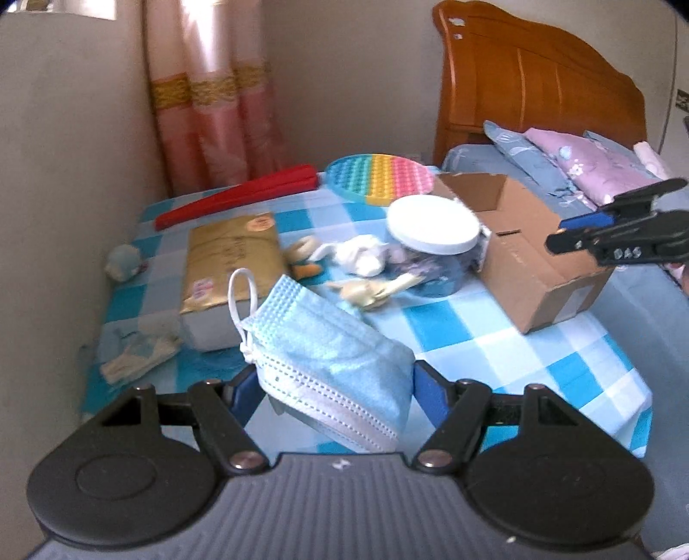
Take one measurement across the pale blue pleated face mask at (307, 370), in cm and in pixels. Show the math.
Actual size ≈ 4.7 cm
Endpoints: (286, 407), (343, 310)
Size in pixels = √((343 - 286)² + (407 - 310)²) = 113 px
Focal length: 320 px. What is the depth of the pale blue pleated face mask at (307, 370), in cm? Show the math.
Distance = focal length · actual size / size in pixels = 320 · 4.7 / 113 = 13.3 cm
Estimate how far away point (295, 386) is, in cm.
11.8
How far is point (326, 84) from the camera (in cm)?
101.2
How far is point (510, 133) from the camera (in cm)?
97.8
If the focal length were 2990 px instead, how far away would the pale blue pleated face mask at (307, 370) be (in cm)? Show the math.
Distance = focal length · actual size / size in pixels = 2990 · 4.7 / 113 = 124.4 cm
